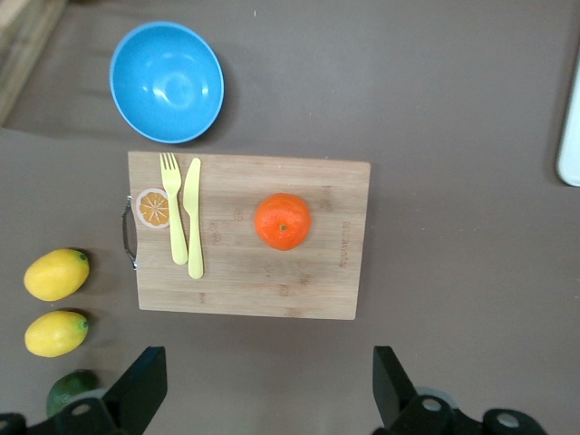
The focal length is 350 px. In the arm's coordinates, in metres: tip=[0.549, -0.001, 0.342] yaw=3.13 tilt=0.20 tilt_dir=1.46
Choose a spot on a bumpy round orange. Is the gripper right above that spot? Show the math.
Bumpy round orange: at (283, 219)
Where the gripper would land: (288, 206)
Gap right in the picture ≈ -0.008 m
Gap up in the picture ≈ -0.015 m
Picture right, in the arm's axes = (cos(yaw), sin(yaw)) = (cos(3.13), sin(3.13)) = (-1.000, 0.012)
Picture up, in the arm's axes = (-sin(yaw), cos(yaw)) = (-0.012, -1.000)
Move = gap right · picture right + gap up · picture up = -0.008 · (-1.000, 0.012) + (-0.015) · (-0.012, -1.000) = (0.008, 0.015) m
Goal = tip + move = (0.549, -0.001) + (0.008, 0.015) = (0.557, 0.014) m
Length of the move = √(0.008² + 0.015²) = 0.017 m
Lined up (within 0.02 m)? 0.017 < 0.02, so yes
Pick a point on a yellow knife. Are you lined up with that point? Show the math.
Yellow knife: at (192, 180)
Where the gripper would land: (288, 206)
Gap right in the picture ≈ -0.134 m
Gap up in the picture ≈ 0.026 m
Picture right, in the arm's axes = (cos(yaw), sin(yaw)) = (cos(3.13), sin(3.13)) = (-1.000, 0.012)
Picture up, in the arm's axes = (-sin(yaw), cos(yaw)) = (-0.012, -1.000)
Move = gap right · picture right + gap up · picture up = -0.134 · (-1.000, 0.012) + 0.026 · (-0.012, -1.000) = (0.134, -0.028) m
Goal = tip + move = (0.549, -0.001) + (0.134, -0.028) = (0.683, -0.029) m
Length of the move = √(0.134² + (-0.028)²) = 0.137 m
Lined up (within 0.02 m)? 0.137 ≥ 0.02, so no
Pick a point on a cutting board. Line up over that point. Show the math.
Cutting board: at (309, 281)
Where the gripper would land: (288, 206)
Gap right in the picture ≈ 0.025 m
Gap up in the picture ≈ -0.128 m
Picture right, in the arm's axes = (cos(yaw), sin(yaw)) = (cos(3.13), sin(3.13)) = (-1.000, 0.012)
Picture up, in the arm's axes = (-sin(yaw), cos(yaw)) = (-0.012, -1.000)
Move = gap right · picture right + gap up · picture up = 0.025 · (-1.000, 0.012) + (-0.128) · (-0.012, -1.000) = (-0.023, 0.128) m
Goal = tip + move = (0.549, -0.001) + (-0.023, 0.128) = (0.526, 0.127) m
Length of the move = √((-0.023)² + 0.128²) = 0.130 m
Already lined up (within 0.02 m)? 0.130 ≥ 0.02, so no
